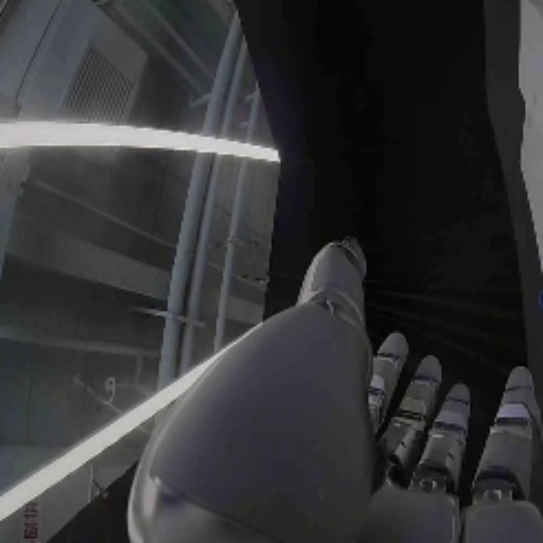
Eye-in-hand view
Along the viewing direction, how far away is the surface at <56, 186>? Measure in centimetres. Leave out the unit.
195.4

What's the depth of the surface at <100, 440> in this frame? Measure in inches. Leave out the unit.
58.1

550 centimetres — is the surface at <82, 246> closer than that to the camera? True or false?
True

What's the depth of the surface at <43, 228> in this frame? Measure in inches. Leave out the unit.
74.7

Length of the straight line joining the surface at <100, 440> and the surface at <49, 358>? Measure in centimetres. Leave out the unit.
100.4

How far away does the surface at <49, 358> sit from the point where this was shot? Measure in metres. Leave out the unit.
2.030

